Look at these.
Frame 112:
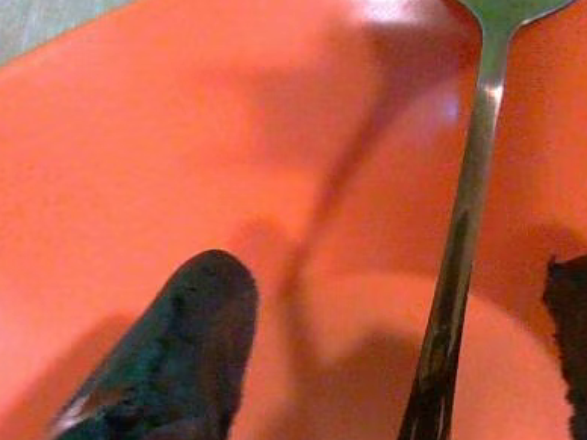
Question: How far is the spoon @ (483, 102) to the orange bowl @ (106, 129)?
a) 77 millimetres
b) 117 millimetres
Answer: a) 77 millimetres

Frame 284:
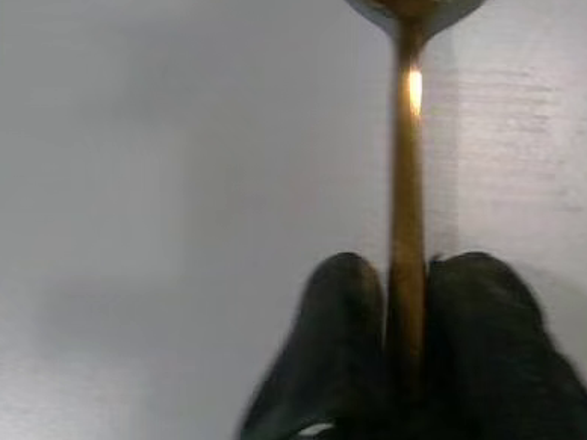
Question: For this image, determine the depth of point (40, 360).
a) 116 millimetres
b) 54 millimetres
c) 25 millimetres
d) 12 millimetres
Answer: a) 116 millimetres

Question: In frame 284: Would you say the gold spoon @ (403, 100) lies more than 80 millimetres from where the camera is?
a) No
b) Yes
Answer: b) Yes

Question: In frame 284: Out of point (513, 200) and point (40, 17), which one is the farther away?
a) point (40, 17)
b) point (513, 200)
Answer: a) point (40, 17)

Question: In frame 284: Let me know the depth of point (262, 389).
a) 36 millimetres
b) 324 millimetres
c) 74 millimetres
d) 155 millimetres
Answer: c) 74 millimetres

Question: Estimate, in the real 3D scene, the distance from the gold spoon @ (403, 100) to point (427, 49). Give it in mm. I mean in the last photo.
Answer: 13 millimetres.

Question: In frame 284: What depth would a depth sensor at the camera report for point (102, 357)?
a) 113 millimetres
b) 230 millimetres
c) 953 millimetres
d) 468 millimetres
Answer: a) 113 millimetres

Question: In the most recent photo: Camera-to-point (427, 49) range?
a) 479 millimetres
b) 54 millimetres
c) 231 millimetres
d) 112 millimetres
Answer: d) 112 millimetres

